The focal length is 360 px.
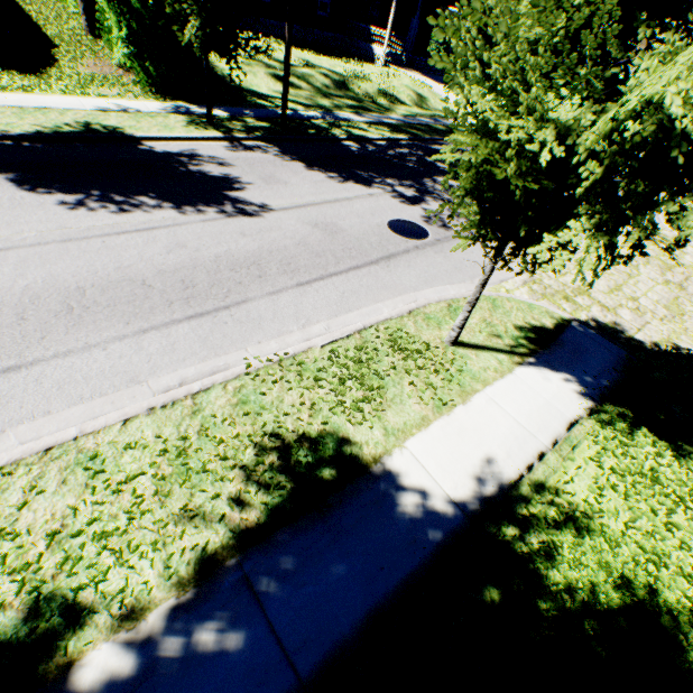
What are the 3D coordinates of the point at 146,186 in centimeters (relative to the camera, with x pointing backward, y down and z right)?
(-817, -360, -450)

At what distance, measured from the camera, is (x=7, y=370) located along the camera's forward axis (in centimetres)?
431

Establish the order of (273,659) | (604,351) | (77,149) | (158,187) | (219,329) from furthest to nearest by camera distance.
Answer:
(77,149), (158,187), (604,351), (219,329), (273,659)

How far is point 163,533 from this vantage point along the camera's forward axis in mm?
3318

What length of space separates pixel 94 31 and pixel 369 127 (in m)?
11.5

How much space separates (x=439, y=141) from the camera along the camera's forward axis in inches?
668

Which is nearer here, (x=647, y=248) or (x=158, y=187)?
(x=158, y=187)

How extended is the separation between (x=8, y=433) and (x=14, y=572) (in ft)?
5.05

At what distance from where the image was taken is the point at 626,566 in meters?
3.84

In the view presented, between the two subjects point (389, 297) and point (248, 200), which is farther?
point (248, 200)

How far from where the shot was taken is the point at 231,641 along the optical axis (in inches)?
113

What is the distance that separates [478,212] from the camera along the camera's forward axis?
4357 mm

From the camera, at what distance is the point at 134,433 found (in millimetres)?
3941

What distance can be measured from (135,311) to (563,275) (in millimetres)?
9526

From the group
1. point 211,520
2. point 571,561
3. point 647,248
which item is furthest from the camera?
point 647,248

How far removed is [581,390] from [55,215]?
32.2ft

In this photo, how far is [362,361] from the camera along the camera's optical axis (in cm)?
536

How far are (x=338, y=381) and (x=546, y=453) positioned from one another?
3.01 m

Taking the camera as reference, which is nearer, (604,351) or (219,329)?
(219,329)

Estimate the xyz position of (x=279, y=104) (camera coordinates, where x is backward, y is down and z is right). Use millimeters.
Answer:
(-15814, -10551, -2895)

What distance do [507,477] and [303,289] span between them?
442 cm

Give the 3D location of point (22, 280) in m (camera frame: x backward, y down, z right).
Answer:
(-5.38, -0.97, -4.78)

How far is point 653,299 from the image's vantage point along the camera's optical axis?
911cm
